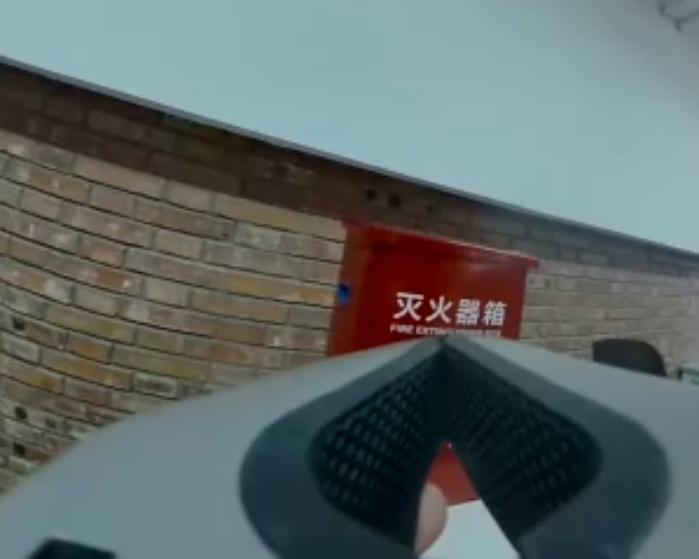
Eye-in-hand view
Estimate the distance from the camera to the box at column 435, row 307. Its depth is about 61.0cm.
Out of the point at column 443, row 206 and the point at column 174, row 323, which is closer in? That would be the point at column 174, row 323.
Could you estimate how far the point at column 592, row 22 is from the camera? The camera is 93.3cm from the point at column 592, row 22.
How far does the camera sit from the point at column 637, row 125? I'd estimate 106.7cm.
How far is it from the box at column 435, row 307 over to the point at column 592, row 22? Roughly 138.1cm.
Please compute the straight-line distance between the point at column 335, row 106 and the point at column 174, row 323. It's about 66.1cm.
In this image, which is closer: the point at column 669, row 228 or the point at column 335, row 106? The point at column 335, row 106 is closer to the camera.
